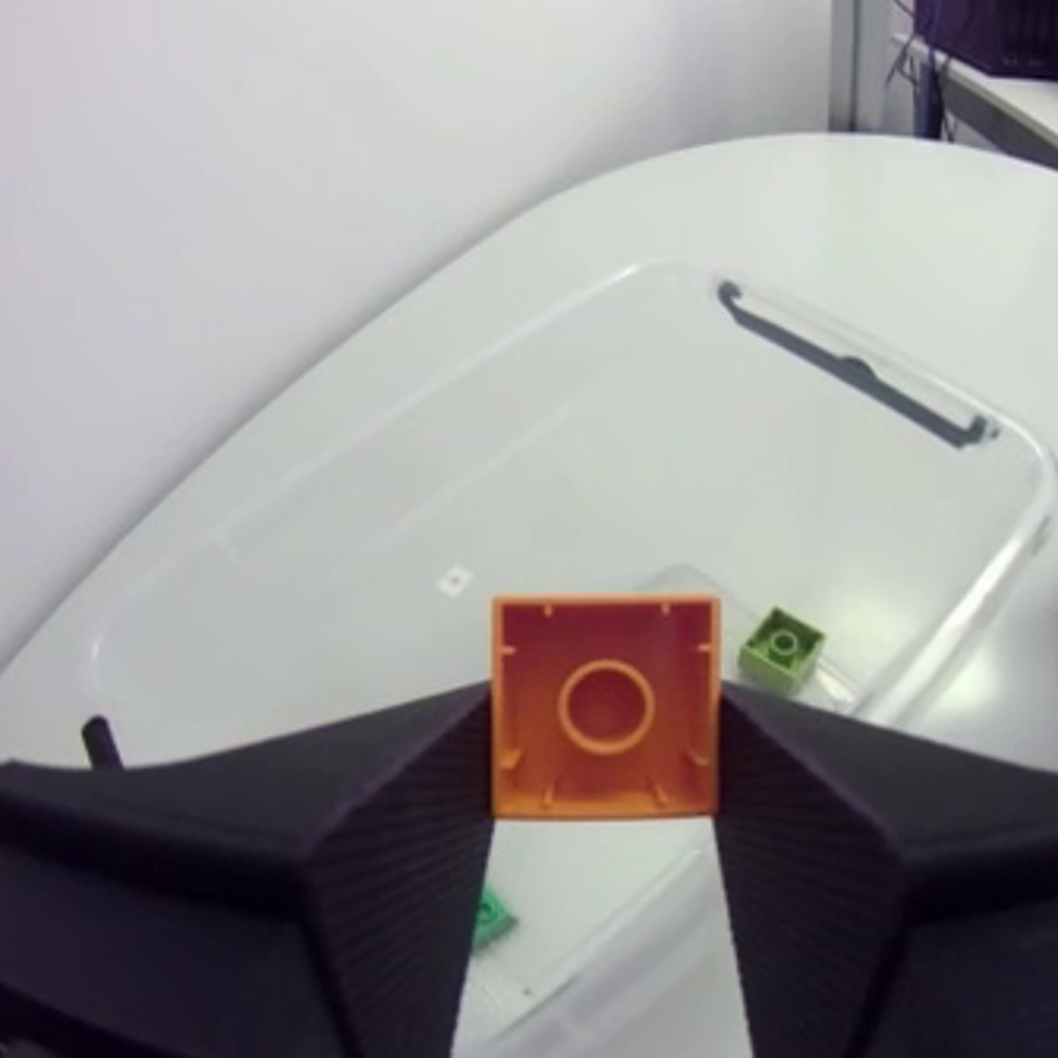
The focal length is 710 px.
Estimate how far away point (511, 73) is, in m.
0.607
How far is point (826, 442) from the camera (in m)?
0.267
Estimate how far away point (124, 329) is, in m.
0.417
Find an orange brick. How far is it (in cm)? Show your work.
Position in the image: (606, 703)
Edge pixels: (604, 593), (604, 817)
Size in the image = 817 - 593 = 224 px
Real size ≈ 3.2 cm
Distance = focal length · real size / size in the image = 710 · 3.2 / 224 = 10.1 cm
